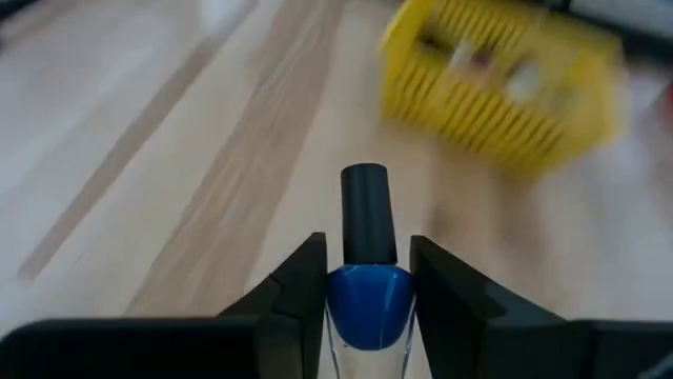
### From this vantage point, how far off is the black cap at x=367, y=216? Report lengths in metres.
0.097

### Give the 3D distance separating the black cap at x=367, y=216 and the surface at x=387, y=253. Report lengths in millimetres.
12

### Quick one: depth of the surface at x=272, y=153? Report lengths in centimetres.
21.3

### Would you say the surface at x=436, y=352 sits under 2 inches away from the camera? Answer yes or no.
No.

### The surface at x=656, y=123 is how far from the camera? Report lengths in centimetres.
29.5

